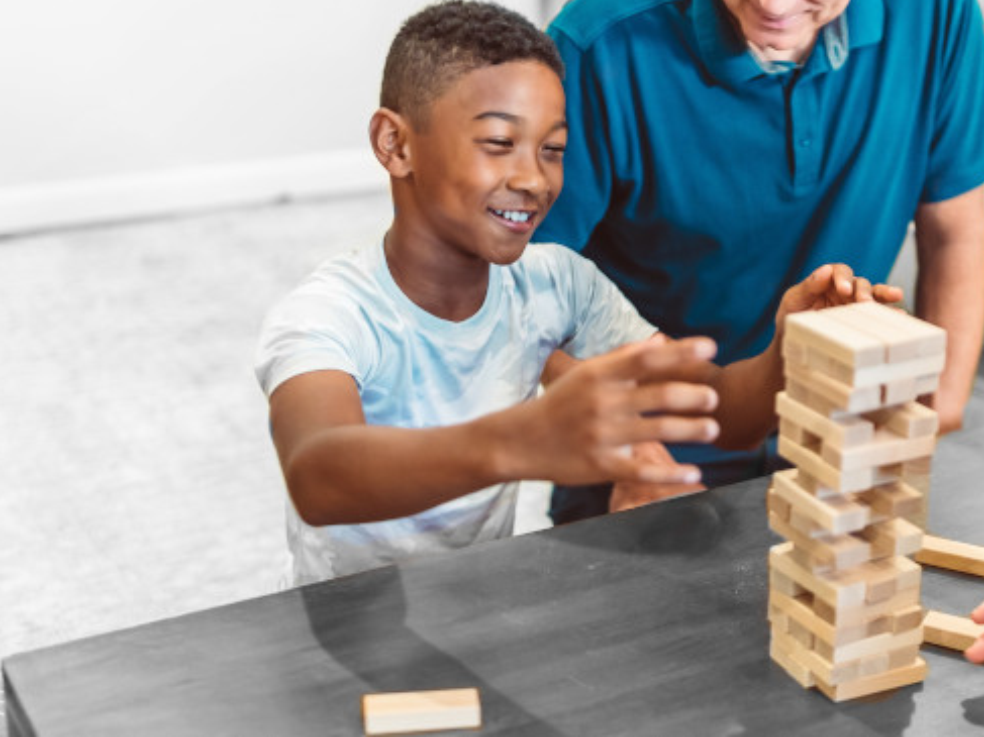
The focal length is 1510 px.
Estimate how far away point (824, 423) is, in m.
0.929
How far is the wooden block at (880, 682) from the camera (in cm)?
101.8
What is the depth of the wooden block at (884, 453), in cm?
92.8
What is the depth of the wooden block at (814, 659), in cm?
100.9
